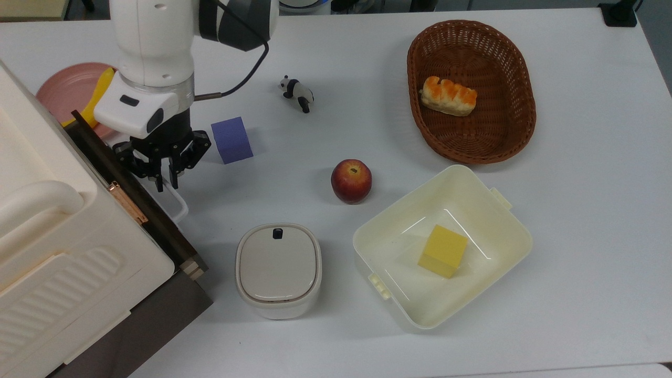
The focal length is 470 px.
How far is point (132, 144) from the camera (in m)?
0.638
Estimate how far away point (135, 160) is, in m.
0.668
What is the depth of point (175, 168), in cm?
70.3
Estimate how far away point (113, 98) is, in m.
0.540
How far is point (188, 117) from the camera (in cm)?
62.5
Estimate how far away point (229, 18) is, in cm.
55.8
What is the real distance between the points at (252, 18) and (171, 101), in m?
0.139
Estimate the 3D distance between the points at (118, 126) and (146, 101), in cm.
4.2
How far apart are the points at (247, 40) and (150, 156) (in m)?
0.222
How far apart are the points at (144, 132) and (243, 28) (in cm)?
17.1
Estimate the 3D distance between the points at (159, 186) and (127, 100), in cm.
20.5
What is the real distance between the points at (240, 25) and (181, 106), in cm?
12.3
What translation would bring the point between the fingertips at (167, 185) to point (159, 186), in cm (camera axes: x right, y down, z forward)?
-0.3, 0.1, -2.2
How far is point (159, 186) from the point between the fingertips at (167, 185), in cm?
2.2
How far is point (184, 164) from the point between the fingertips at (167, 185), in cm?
5.6
